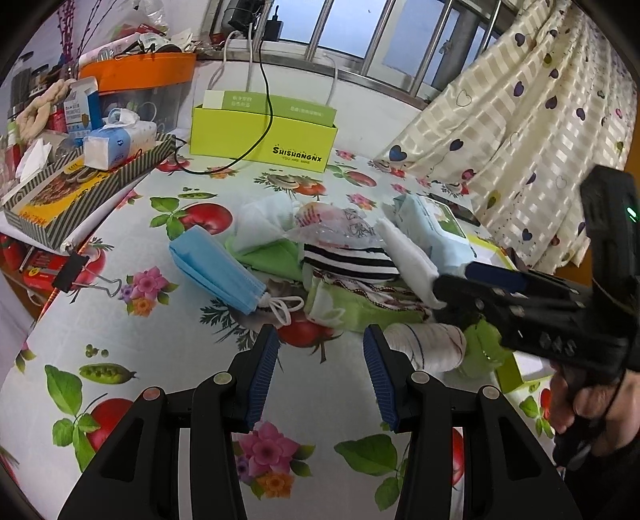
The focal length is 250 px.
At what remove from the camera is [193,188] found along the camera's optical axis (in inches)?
12.24

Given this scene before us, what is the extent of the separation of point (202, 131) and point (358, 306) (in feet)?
1.343

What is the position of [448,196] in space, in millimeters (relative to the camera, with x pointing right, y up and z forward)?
(384, 212, 631)

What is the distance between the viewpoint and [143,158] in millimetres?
300

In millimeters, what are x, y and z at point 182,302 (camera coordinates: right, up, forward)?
(-119, -29, 190)

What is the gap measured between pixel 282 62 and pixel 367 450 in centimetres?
71.5

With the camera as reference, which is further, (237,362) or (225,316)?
(225,316)

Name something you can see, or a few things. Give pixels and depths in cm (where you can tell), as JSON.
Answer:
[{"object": "white folded tissue pack", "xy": [407, 255], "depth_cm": 18.9}, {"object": "cluttered striped box", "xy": [79, 191]}, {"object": "blue face-mask pack", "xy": [215, 272], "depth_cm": 17.9}, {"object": "green cloth", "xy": [351, 308], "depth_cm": 19.8}, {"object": "curtain", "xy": [519, 132]}, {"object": "rolled white sock", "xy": [428, 344], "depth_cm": 17.6}]

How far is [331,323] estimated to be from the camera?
20.3 cm

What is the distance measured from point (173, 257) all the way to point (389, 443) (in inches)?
8.82

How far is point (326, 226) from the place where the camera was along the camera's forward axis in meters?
0.174

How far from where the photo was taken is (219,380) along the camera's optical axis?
2.96 inches

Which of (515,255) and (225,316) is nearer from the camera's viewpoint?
(225,316)

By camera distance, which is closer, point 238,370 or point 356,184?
point 238,370

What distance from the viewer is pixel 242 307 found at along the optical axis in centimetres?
18.6

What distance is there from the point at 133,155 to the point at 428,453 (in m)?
0.523

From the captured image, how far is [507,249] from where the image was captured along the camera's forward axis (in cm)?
69.0

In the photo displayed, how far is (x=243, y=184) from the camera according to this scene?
0.351 meters
